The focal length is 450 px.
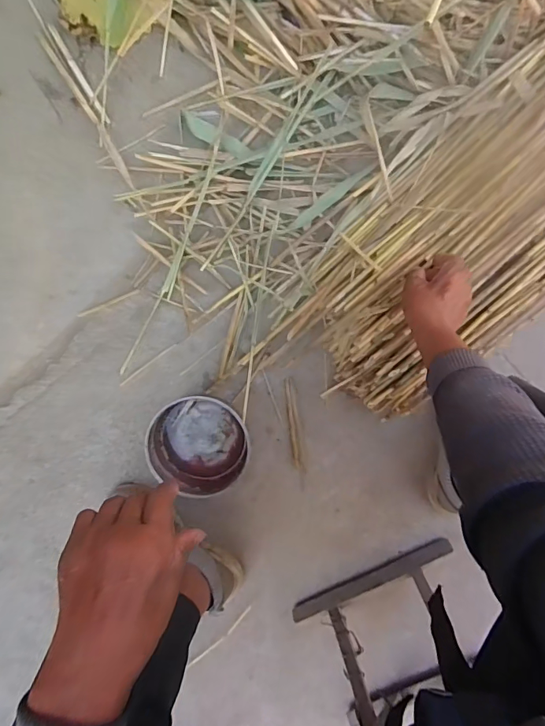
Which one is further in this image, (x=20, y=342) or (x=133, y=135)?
(x=20, y=342)

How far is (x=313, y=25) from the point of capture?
63.2 centimetres

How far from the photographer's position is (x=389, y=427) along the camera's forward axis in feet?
2.500

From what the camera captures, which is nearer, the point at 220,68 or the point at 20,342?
the point at 220,68

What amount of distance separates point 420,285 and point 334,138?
0.960 feet

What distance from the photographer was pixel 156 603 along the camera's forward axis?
0.316 m

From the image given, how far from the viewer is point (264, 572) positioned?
810 mm

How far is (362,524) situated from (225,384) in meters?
0.344

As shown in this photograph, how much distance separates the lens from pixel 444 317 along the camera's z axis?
20.74 inches

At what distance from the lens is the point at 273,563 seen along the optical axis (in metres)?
0.809

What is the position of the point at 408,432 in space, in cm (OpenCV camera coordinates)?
(22.8, 11.7, 75.9)

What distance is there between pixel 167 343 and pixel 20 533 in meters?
0.444

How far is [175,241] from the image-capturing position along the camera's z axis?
2.348 ft

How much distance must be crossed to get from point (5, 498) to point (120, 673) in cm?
65.1

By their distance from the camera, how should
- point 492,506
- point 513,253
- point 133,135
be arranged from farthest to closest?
point 133,135, point 513,253, point 492,506

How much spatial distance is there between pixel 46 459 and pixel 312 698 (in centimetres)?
65.9

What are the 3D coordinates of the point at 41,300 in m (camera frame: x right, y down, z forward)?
(-0.401, -0.109, 0.783)

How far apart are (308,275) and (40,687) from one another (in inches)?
21.49

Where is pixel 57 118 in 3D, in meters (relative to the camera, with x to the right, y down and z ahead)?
(-0.323, -0.367, 0.678)

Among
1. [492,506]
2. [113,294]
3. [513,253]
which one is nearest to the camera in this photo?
[492,506]

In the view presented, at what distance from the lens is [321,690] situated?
2.743 feet

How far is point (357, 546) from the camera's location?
2.624 ft
